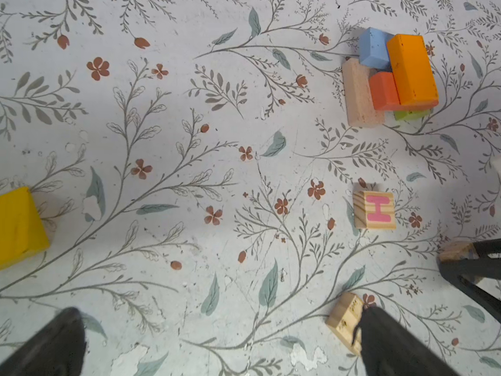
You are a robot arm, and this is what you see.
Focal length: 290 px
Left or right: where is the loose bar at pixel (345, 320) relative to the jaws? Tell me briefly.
Right, judging by the image.

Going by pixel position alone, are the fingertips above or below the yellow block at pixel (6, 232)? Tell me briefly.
The fingertips appear below the yellow block at pixel (6, 232) in the picture.

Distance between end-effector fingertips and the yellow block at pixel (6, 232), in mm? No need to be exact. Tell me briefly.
140 mm.

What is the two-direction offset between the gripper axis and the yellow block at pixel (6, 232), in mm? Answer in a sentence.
Shift 120 mm left and 21 mm down.

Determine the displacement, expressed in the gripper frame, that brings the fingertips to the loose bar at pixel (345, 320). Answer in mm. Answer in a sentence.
You'd move 91 mm right, 114 mm down and 82 mm forward.

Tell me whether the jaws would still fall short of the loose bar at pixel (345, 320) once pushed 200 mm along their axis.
no

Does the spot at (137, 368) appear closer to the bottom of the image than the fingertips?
Yes.

